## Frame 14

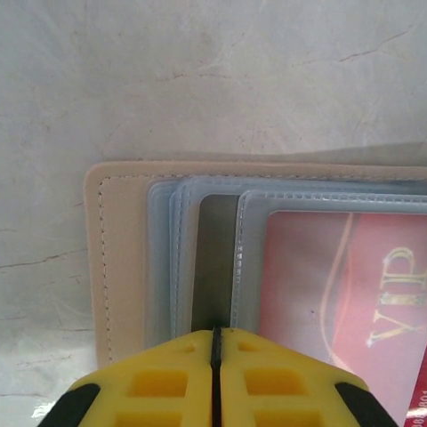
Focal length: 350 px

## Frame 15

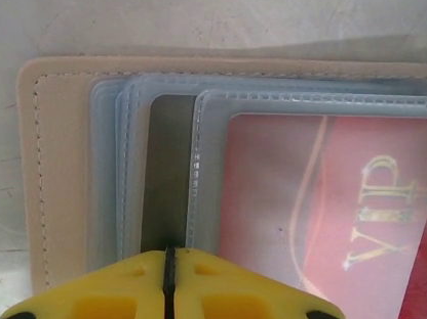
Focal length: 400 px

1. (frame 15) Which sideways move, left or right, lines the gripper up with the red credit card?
right
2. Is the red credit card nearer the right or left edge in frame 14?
right
